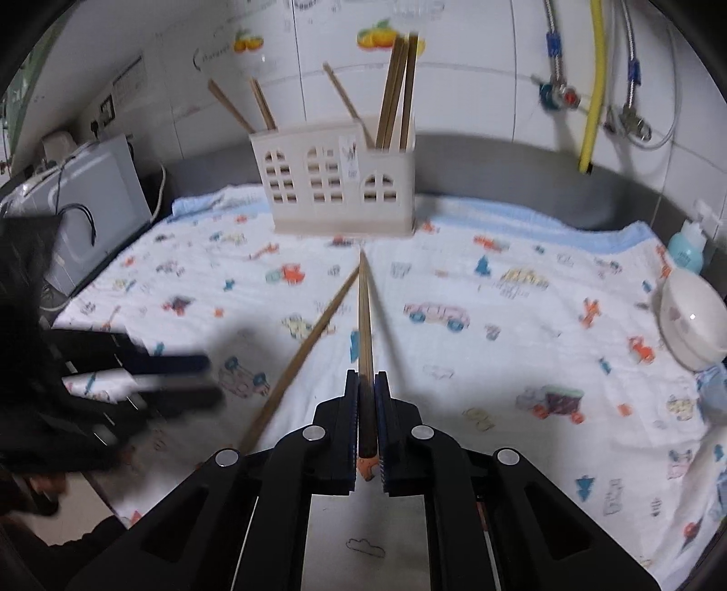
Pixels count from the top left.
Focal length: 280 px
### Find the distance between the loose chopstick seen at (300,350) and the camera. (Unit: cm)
21.3

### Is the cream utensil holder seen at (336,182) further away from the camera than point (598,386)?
yep

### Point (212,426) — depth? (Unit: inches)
6.6

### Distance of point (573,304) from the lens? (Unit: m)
0.221

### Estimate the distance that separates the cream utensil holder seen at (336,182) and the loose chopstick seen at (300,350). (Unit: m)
0.193

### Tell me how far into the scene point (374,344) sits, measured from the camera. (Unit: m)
0.214

